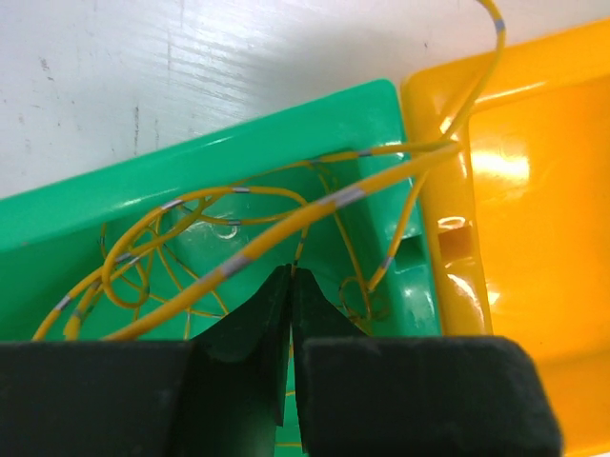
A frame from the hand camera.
Determine whether the spot at (33, 360) is positioned at a distance of less than 2 cm from the camera. (Y/N)
N.
Determine whether the spot at (570, 209) is positioned at a distance of less than 10 cm from the camera. (Y/N)
N.
Determine whether the spot at (472, 214) is positioned at a distance of less than 3 cm from the camera. (Y/N)
N.
Determine whether the spot at (538, 369) is positioned at a distance of less than 30 cm from the camera. (Y/N)
Y.
Determine whether the spot at (582, 412) is positioned at a distance of less than 7 cm from the camera. (Y/N)
N.
